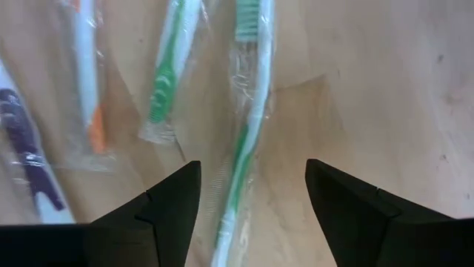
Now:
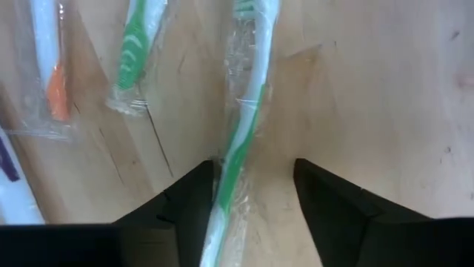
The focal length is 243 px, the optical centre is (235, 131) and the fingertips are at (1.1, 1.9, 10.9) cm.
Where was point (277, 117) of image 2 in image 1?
[290, 137]
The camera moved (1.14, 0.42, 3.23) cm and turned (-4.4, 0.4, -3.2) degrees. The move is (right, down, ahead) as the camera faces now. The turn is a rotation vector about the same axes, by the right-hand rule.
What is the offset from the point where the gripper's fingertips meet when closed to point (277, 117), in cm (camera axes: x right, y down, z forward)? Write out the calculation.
Match in image 1: (290, 137)
Lens distortion: small
Corrected for the turn = (290, 137) rotated by (4.4, -0.4, 3.2) degrees = (288, 121)
Shift in x = 288 - 277 = 11 px
Pixels from centre = 288 - 235 = 53 px
Depth = (focal length * move right - pixels from centre * move ahead) / shift = (243 * 1.14 - 53 * 3.23) / 11 = (277.02 - 171.19) / 11 = 105.83 / 11 = 9.6 cm
Right of the camera = (x - centre x) * depth / focal length = (277 - 235) * 9.6 / 243 = 1.7 cm
Down from the camera = (y - centre y) * depth / focal length = (117 - 131) * 9.6 / 243 = -0.6 cm
Offset = (right, down, depth) - fingertips = (1.7, -0.6, 9.6) - (1.1, 1.9, 10.9) = (0.6, -2.5, -1.3) cm
If I closed now, would that point be between the fingertips? no
